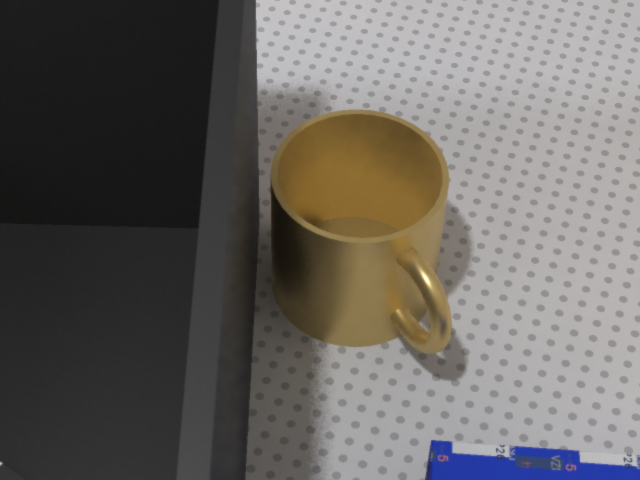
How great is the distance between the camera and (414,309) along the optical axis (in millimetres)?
701

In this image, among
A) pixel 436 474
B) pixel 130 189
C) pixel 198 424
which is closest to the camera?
pixel 198 424

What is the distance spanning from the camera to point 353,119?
2.281 feet

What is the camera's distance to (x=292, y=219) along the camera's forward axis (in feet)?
2.138

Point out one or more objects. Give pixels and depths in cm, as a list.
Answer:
- mug (360, 198): 74.0 cm

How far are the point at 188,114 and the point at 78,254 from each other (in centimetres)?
10.4

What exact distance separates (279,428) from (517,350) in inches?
4.87

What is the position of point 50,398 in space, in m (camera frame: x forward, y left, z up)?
(0.680, 0.126, -0.074)

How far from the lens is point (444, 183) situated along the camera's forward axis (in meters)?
0.666

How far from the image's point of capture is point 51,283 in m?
0.722

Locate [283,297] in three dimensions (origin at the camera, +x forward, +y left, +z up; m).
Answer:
(0.706, 0.018, -0.028)

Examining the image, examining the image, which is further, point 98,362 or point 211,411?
point 98,362

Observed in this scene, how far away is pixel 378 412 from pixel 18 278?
19.3 centimetres

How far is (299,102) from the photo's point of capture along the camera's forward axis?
80.9cm

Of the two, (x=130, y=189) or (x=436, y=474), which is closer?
(x=436, y=474)

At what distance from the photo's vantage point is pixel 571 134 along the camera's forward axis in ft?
2.618

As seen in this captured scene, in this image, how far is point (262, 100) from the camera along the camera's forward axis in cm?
80.9

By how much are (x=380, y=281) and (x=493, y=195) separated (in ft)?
0.419
